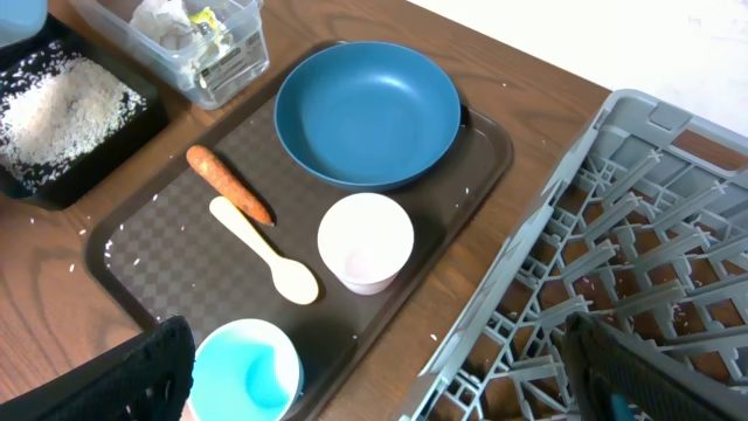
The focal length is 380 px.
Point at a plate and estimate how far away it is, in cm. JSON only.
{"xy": [365, 114], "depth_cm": 46.1}
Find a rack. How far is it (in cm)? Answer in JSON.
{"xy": [631, 235], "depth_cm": 36.8}
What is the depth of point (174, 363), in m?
0.09
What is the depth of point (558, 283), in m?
0.36
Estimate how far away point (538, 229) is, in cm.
29.1
